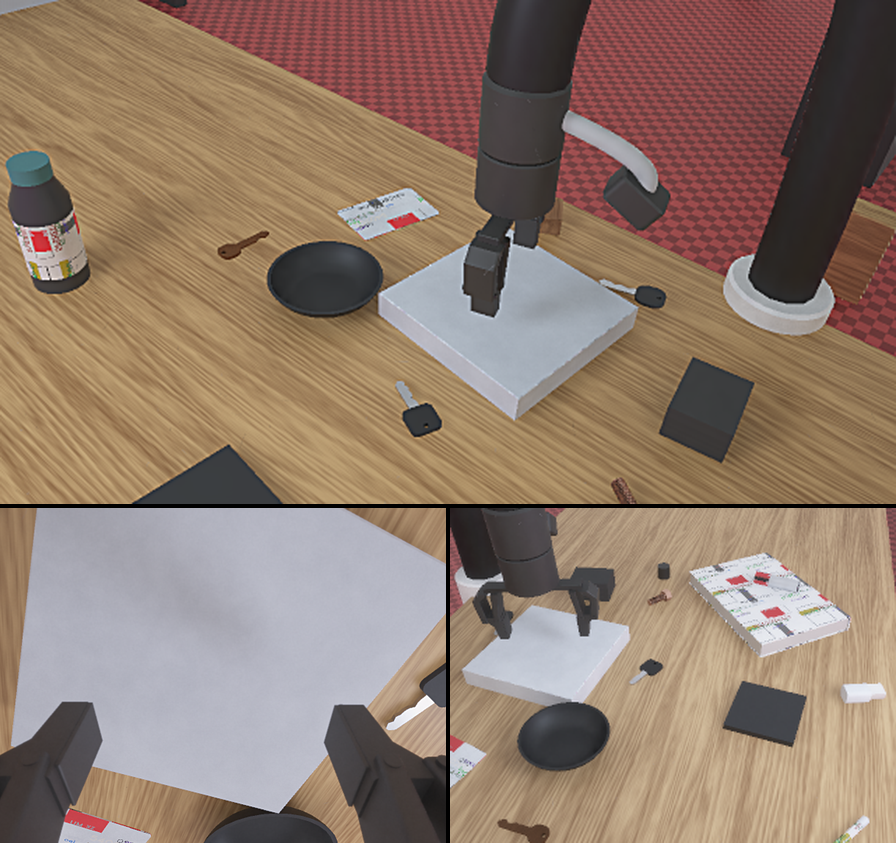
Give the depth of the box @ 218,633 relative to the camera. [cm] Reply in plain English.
Roughly 12.4 centimetres from the viewpoint.
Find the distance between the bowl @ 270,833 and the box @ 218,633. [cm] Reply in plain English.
Straight line: 17.6 centimetres.
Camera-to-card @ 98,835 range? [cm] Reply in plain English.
I'd estimate 23.1 centimetres.
